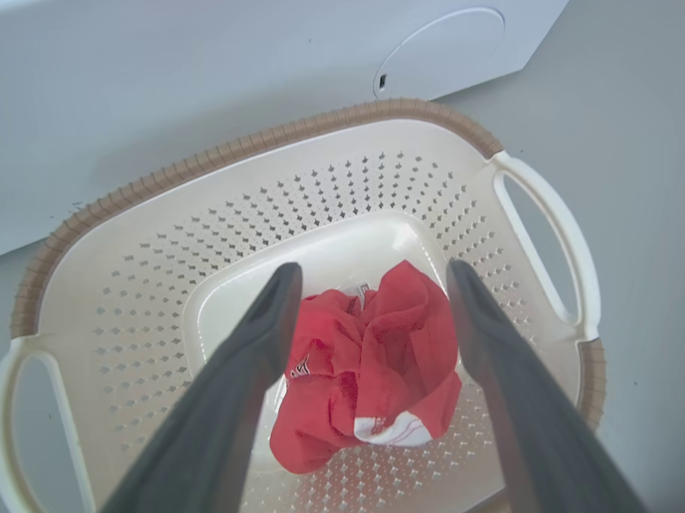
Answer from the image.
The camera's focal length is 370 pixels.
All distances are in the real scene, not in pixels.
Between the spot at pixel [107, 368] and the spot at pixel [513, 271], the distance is 279 millimeters.
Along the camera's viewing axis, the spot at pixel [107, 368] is 241 millimeters out.
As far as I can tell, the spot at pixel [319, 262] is 364 millimeters from the camera.
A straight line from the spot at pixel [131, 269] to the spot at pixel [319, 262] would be 156 millimeters long.
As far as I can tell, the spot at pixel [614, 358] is 325 millimeters from the camera.
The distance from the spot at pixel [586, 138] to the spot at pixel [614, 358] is 228 millimeters.
